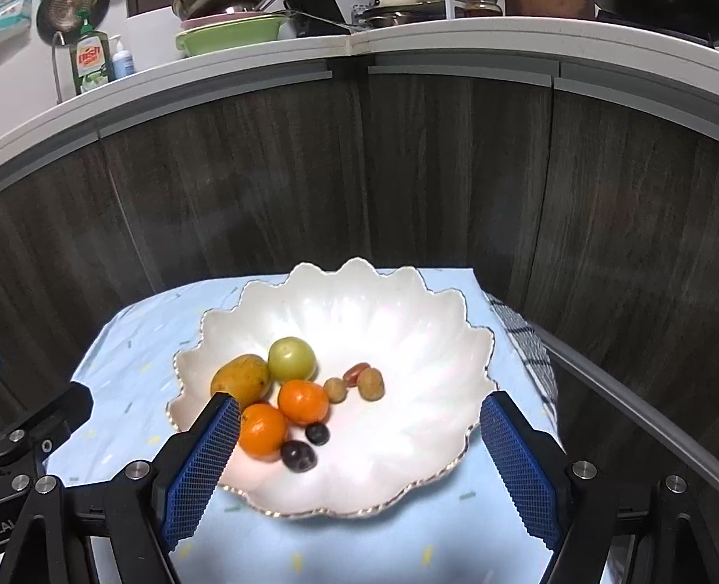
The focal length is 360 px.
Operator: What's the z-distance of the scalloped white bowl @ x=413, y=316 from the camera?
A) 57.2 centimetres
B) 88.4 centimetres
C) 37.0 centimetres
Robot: C)
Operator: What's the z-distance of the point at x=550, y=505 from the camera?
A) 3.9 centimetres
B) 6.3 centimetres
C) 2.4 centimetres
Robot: B)
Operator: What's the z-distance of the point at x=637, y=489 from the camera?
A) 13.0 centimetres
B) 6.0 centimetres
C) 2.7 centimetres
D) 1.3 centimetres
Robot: B)
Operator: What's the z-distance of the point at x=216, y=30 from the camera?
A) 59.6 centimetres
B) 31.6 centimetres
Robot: A)
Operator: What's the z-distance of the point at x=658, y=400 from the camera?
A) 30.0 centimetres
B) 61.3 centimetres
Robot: A)
